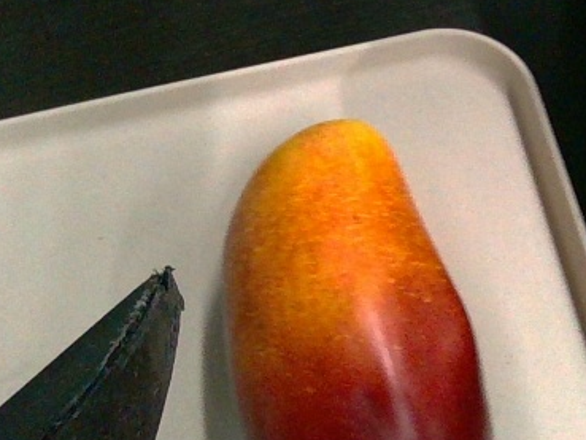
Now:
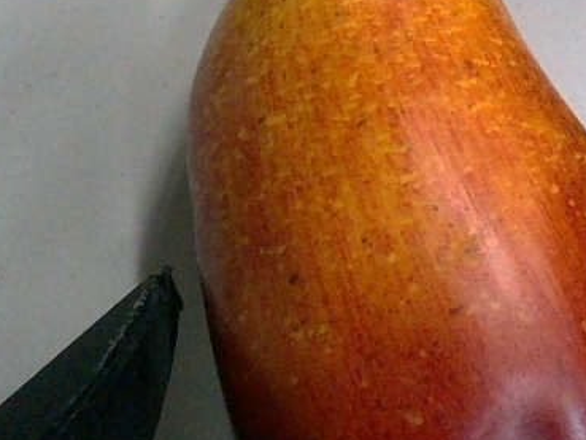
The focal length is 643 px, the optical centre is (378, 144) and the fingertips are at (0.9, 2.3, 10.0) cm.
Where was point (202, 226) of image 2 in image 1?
[225, 304]
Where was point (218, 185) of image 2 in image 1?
[232, 282]
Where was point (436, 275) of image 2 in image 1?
[322, 322]
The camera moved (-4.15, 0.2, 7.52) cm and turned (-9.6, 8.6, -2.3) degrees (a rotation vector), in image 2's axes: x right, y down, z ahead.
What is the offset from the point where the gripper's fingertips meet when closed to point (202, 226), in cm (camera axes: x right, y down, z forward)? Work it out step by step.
Match in image 1: (225, 304)
Lens distortion: small
Without the rotation = (225, 304) rotated by (9.6, -8.6, 2.3) degrees = (120, 190)
Shift in x = 120 − 202 = -82 px
Pixels from centre = 120 − 378 = -258 px
Depth = (focal length × move right − pixels from centre × move ahead) ÷ shift = (643 × (-4.15) − (-258) × 7.52) ÷ (-82) = (-2668.45 − (-1940.16)) ÷ (-82) = -728.29 ÷ (-82) = 8.9 cm
Right of the camera = (x − centre x) × depth ÷ focal length = (202 − 378) × 8.9 ÷ 643 = -2.4 cm
Down from the camera = (y − centre y) × depth ÷ focal length = (226 − 144) × 8.9 ÷ 643 = 1.1 cm
From the fingertips = (right, down, depth) − fingertips = (-2.4, 1.1, 8.9) − (0.9, 2.3, 10.0) = (-3.3, -1.2, -1.1) cm
Is that point where the fingertips would close? maybe
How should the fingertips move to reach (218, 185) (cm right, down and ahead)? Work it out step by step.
Match in image 1: (232, 282)
Lens distortion: small
Without the rotation = (232, 282) rotated by (9.6, -8.6, 2.3) degrees = (127, 168)
Shift in x = 127 − 218 = -91 px
Pixels from centre = 127 − 378 = -251 px
Depth = (focal length × move right − pixels from centre × move ahead) ÷ shift = (643 × (-4.15) − (-251) × 7.52) ÷ (-91) = (-2668.45 − (-1887.52)) ÷ (-91) = -780.93 ÷ (-91) = 8.6 cm
Right of the camera = (x − centre x) × depth ÷ focal length = (218 − 378) × 8.6 ÷ 643 = -2.1 cm
Down from the camera = (y − centre y) × depth ÷ focal length = (185 − 144) × 8.6 ÷ 643 = 0.5 cm
From the fingertips = (right, down, depth) − fingertips = (-2.1, 0.5, 8.6) − (0.9, 2.3, 10.0) = (-3.0, -1.8, -1.4) cm
Is that point where the fingertips would close? no
